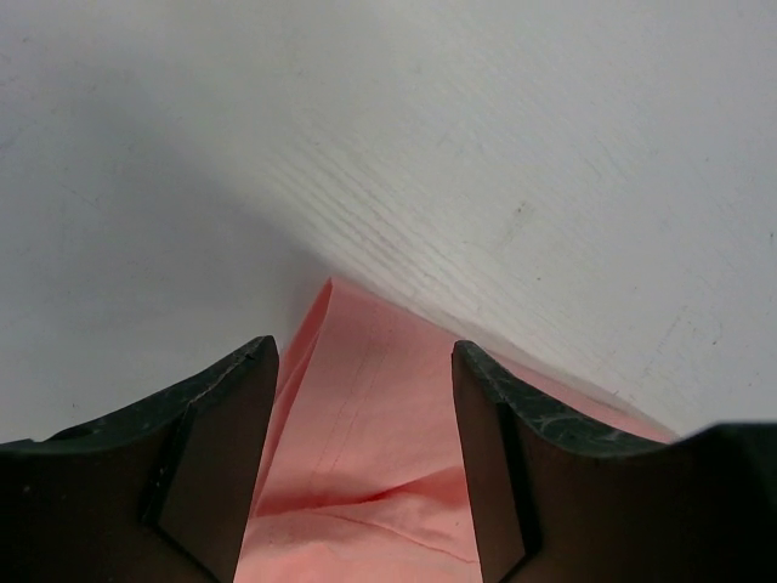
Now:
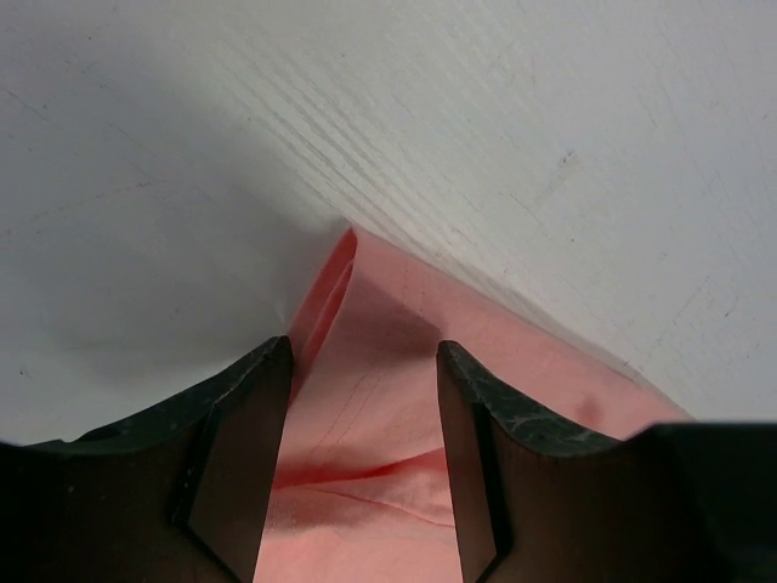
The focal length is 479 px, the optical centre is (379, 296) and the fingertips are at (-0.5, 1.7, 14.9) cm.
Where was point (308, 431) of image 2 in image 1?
[301, 457]
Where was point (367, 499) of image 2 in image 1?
[358, 520]
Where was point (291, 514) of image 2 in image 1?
[288, 532]
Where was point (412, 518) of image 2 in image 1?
[402, 539]
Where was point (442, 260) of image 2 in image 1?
[418, 302]
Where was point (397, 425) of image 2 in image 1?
[384, 454]
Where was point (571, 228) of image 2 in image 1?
[536, 268]
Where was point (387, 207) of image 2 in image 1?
[365, 259]
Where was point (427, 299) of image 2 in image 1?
[404, 337]
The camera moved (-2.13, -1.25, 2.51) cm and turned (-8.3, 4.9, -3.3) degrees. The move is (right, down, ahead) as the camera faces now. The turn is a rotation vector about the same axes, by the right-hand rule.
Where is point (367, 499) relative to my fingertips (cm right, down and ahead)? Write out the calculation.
In image 1: (358, 520)
Lens distortion: small
With the camera's turn undone = (358, 520) rotated by (8.3, -4.9, 3.3) degrees = (309, 439)
Parallax in y = 439 - 499 = -60 px
Pixels from centre = 439 - 296 = 143 px
Depth = (focal length · move down - pixels from centre · move ahead) / parallax = (479 · (-1.25) - 143 · 2.51) / (-60) = (-598.75 - 358.93) / (-60) = -957.68 / (-60) = 16.0 cm
Right of the camera = (x - centre x) · depth / focal length = (367 - 379) · 16.0 / 479 = -0.4 cm
Down from the camera = (y - centre y) · depth / focal length = (499 - 296) · 16.0 / 479 = 6.8 cm
From the fingertips = (right, down, depth) - fingertips = (-0.4, 6.8, 16.0) - (-0.5, 1.7, 14.9) = (0.1, 5.1, 1.1) cm
Would closing now pinch that exact spot? no
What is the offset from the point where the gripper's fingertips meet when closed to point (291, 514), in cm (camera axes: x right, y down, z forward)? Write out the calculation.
In image 1: (288, 532)
Lens distortion: small
With the camera's turn undone = (288, 532) rotated by (8.3, -4.9, 3.3) degrees = (240, 448)
Parallax in y = 448 - 514 = -66 px
Pixels from centre = 448 - 296 = 152 px
Depth = (focal length · move down - pixels from centre · move ahead) / parallax = (479 · (-1.25) - 152 · 2.51) / (-66) = (-598.75 - 381.52) / (-66) = -980.27 / (-66) = 14.9 cm
Right of the camera = (x - centre x) · depth / focal length = (291 - 379) · 14.9 / 479 = -2.7 cm
Down from the camera = (y - centre y) · depth / focal length = (514 - 296) · 14.9 / 479 = 6.8 cm
From the fingertips = (right, down, depth) - fingertips = (-2.7, 6.8, 14.9) - (-0.5, 1.7, 14.9) = (-2.2, 5.1, 0.0) cm
Would closing now pinch that exact spot? no
